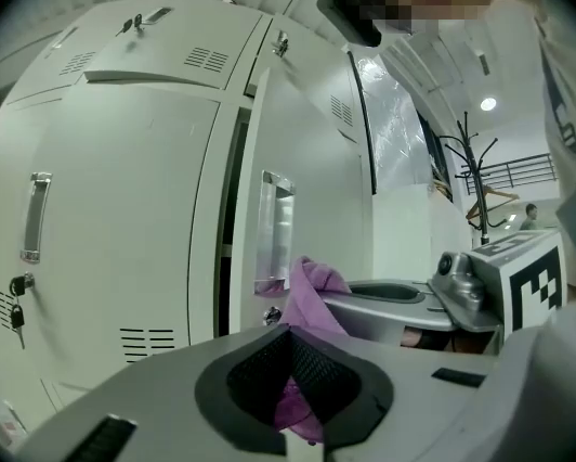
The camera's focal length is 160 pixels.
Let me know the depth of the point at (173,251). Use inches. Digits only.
6.8
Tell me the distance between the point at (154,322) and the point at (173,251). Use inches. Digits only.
3.7
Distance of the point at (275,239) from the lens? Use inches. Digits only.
5.7
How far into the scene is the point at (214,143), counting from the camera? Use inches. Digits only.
7.9
